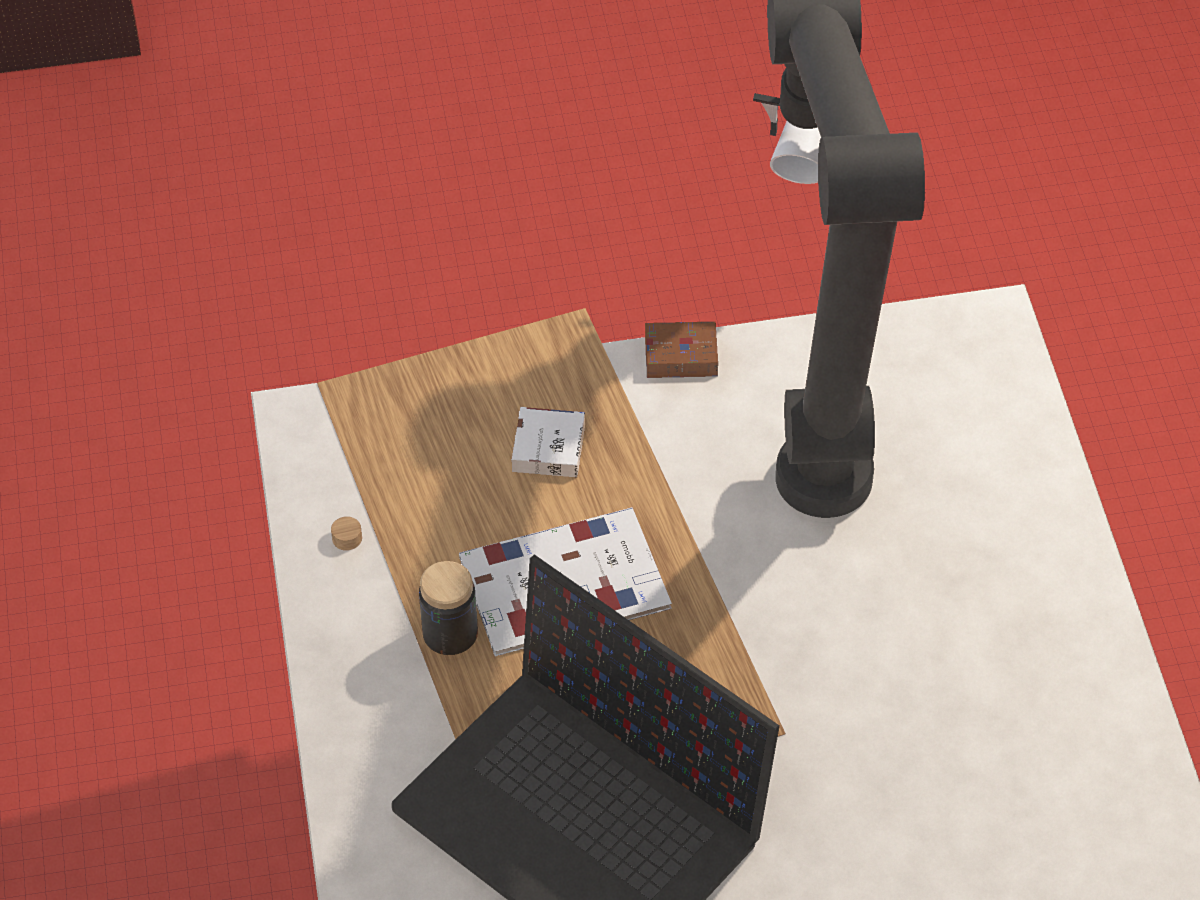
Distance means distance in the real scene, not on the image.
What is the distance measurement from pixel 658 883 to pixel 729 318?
1665 mm

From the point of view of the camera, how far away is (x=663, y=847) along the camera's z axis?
127.34 inches

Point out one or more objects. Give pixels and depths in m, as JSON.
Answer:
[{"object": "laptop", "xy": [598, 766], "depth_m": 3.300}, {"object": "cylinder", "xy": [346, 533], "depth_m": 3.494}]

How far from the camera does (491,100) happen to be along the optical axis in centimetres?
501.8

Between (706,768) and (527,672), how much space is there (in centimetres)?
26.8

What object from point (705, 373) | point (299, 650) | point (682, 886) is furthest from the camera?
point (705, 373)

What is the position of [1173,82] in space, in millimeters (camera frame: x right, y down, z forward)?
(997, -639, 5036)

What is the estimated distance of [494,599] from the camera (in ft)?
11.297

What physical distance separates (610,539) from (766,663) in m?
0.250

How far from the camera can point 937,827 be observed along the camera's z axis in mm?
3266

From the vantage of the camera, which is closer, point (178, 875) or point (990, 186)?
point (178, 875)

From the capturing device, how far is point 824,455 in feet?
11.314

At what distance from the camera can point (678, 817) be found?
3.258m

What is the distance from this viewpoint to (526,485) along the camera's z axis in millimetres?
3560

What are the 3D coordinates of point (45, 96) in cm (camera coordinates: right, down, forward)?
(-96.2, -61.3, 502.9)

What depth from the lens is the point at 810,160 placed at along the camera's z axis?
360.7cm

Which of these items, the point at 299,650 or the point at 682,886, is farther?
the point at 299,650

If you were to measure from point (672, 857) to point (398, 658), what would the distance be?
1.380 feet
